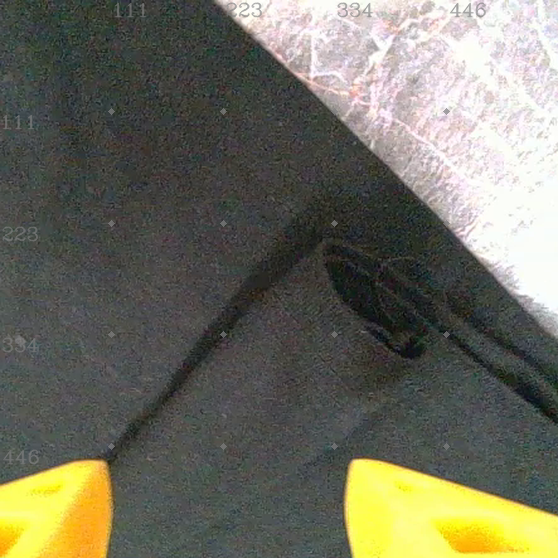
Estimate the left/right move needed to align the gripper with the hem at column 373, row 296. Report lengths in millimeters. 35 millimeters right
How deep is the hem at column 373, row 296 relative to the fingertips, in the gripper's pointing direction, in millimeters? 38 millimeters
